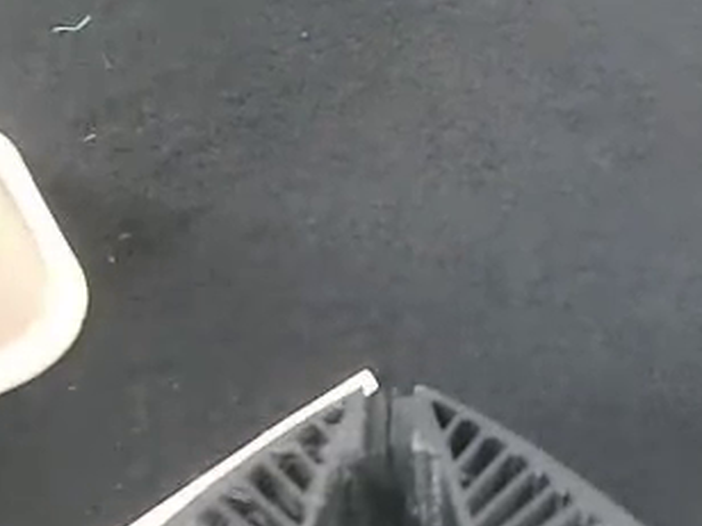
Less than 0.1 meters between the lens and point 413,201?
Answer: nope
Estimate the camera's range to point 486,253. Report lengths in m. No need to be exact. Leave out the unit.
Answer: 0.21
What depth does the camera see point 76,183 at in m? No need to be exact. Leave out the unit.
Answer: 0.24
